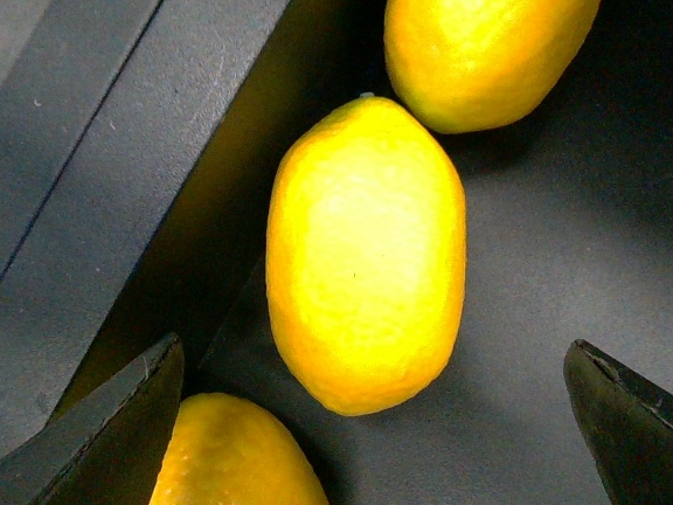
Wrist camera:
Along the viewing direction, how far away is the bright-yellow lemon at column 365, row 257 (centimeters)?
10.1 cm.
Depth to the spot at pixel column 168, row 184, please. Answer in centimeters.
9.3 cm.
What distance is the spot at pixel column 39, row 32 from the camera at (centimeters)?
10.1 cm.
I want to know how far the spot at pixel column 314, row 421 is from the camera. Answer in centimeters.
15.0 cm.
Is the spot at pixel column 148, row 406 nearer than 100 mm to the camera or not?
Yes.
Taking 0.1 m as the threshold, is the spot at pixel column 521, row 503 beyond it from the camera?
Yes.
